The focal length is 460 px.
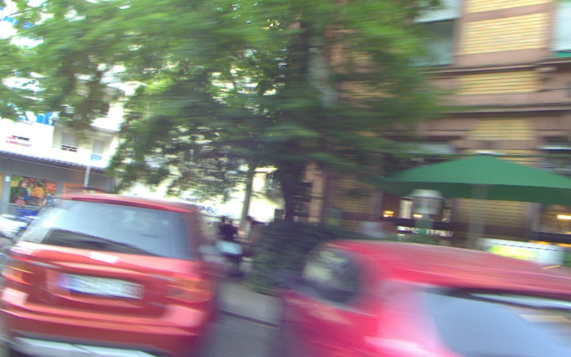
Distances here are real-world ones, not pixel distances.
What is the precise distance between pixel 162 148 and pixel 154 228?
15.3 feet

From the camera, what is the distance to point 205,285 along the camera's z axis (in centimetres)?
371

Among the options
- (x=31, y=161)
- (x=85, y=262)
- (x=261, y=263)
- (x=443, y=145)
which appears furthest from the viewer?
(x=31, y=161)

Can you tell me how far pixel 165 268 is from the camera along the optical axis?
11.3 ft

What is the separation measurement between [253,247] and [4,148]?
24.1 metres

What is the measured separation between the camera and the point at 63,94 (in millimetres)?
8507

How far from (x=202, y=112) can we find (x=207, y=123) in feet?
1.55

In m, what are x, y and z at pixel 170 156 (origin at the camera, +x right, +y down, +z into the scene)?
(-2.04, -0.37, 8.10)

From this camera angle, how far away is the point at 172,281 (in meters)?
3.44

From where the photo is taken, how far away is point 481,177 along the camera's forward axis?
831cm

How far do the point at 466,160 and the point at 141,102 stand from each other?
617cm

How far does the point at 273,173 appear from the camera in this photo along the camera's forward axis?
7834 mm

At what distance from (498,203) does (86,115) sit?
29.4 feet

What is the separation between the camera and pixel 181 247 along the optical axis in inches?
143

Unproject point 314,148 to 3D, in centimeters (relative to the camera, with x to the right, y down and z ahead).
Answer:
(45, -44, 760)

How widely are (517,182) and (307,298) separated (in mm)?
5649

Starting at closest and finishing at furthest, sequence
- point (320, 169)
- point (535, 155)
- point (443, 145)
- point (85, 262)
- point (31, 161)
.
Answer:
point (85, 262) < point (320, 169) < point (535, 155) < point (443, 145) < point (31, 161)

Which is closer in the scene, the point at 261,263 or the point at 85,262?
the point at 85,262

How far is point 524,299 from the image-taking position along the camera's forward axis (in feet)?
6.76

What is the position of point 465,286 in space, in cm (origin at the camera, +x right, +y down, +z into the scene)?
(78, 46, 205)

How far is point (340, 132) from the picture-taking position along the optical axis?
775 centimetres

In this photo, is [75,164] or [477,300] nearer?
[477,300]

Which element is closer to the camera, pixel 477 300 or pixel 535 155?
pixel 477 300
